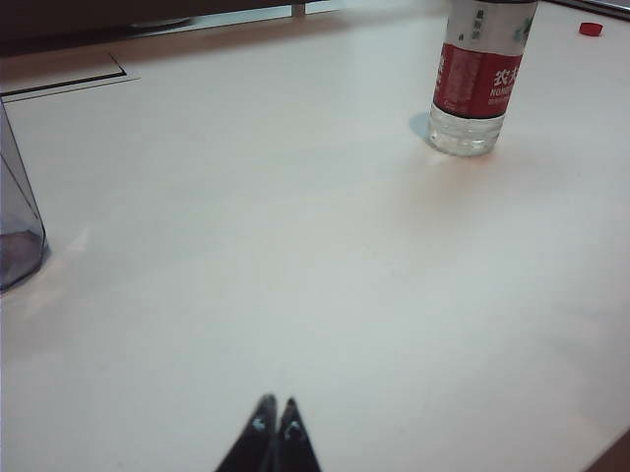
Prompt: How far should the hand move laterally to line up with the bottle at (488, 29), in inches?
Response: right by 5.3 in

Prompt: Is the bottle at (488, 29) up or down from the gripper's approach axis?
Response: up

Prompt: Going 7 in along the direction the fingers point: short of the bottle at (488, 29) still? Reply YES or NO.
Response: YES

